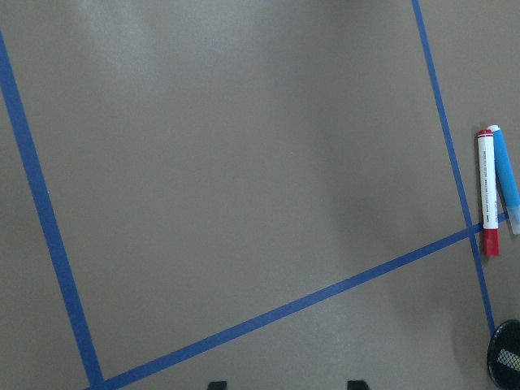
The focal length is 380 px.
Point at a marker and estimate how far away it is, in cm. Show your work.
Location: (484, 137)
Endpoints: (485, 130), (492, 255)
Apparent size = √((492 - 485)² + (255 - 130)²) = 125 px
Actual size ≈ 14.1 cm
Depth = focal length · actual size / apparent size = 380 · 14.1 / 125 = 42.9 cm
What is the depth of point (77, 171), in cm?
27.6
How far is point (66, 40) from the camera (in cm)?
27.7
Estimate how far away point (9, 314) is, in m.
0.257
